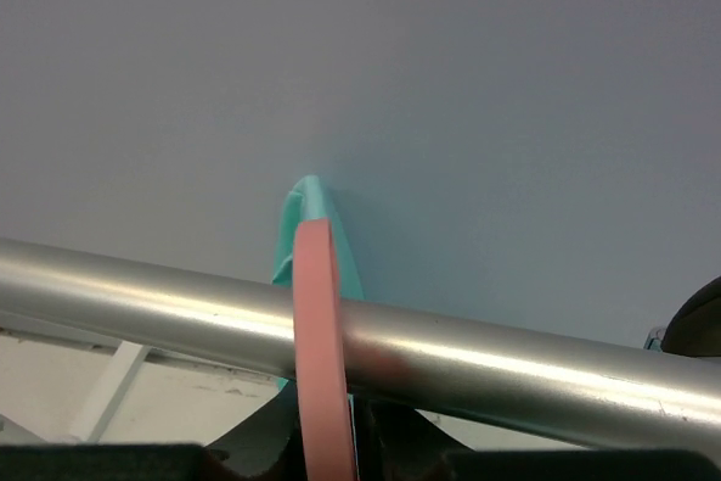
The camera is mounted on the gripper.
Is the rail @ (527, 375) sitting left or right of the fingertips?
Answer:
Right, that's it.
